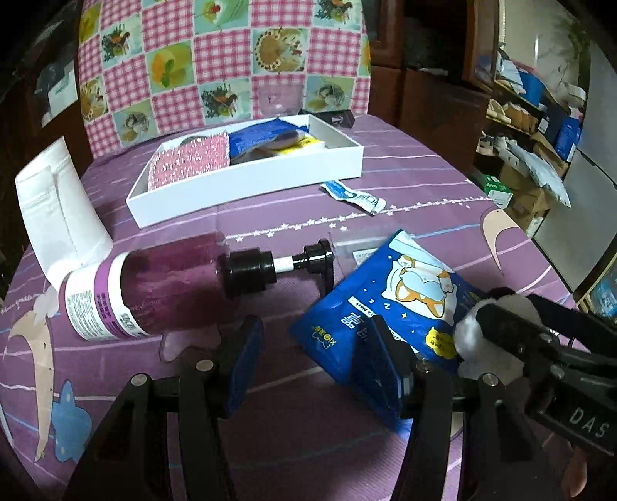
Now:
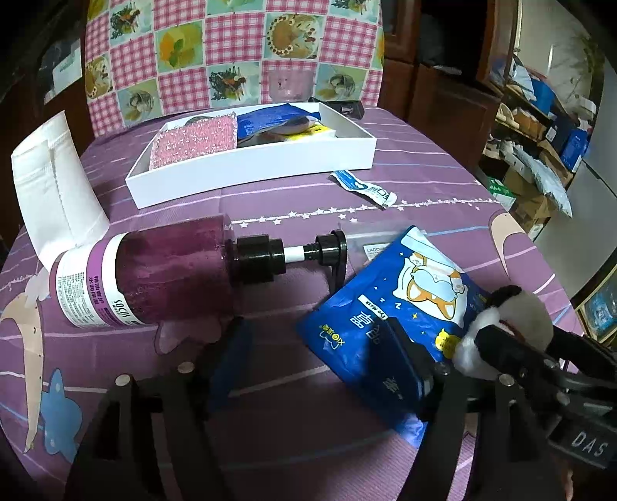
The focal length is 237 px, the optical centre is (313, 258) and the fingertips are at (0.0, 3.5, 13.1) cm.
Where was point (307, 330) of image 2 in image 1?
[300, 332]
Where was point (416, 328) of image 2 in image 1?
[406, 327]
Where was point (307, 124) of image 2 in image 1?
[297, 137]
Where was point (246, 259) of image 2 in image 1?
[239, 271]
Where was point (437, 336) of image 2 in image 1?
[427, 334]
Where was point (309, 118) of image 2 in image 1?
[298, 131]
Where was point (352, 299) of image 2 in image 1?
[342, 301]
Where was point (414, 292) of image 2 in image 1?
[402, 293]
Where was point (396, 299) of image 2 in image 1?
[385, 300]
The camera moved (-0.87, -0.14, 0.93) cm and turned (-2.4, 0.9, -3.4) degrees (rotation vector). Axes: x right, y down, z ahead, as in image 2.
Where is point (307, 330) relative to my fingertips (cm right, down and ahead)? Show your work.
Match in image 1: (300, 332)
Lens distortion: small
With the camera's turn undone = (300, 332) rotated by (2.4, -0.9, 3.4) degrees = (292, 320)
Disparity in x = 292 - 307 = -15 px
Pixels from centre = 292 - 313 = -21 px
Depth = (focal length × move right - pixels from centre × move ahead) / disparity = (237 × (-0.87) - (-21) × 0.93) / (-15) = (-206.19 - (-19.53)) / (-15) = -186.66 / (-15) = 12.4 cm
Right of the camera ≈ -0.4 cm
Down from the camera ≈ 3.9 cm
From the fingertips = (right, down, depth) - fingertips = (-0.4, 3.9, 12.4) - (0.0, 3.5, 13.1) = (-0.4, 0.4, -0.7) cm
Would the fingertips close on that exact spot? yes
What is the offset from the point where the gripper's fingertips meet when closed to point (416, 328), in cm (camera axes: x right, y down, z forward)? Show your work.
Match in image 1: (406, 327)
Lens distortion: too large to triangulate
Depth by eye ≈ 12.6 cm
Right of the camera ≈ 6.1 cm
Down from the camera ≈ 4.1 cm
From the fingertips = (right, down, depth) - fingertips = (6.1, 4.1, 12.6) - (0.0, 3.5, 13.1) = (6.1, 0.6, -0.5) cm
Would the fingertips close on that exact spot? no
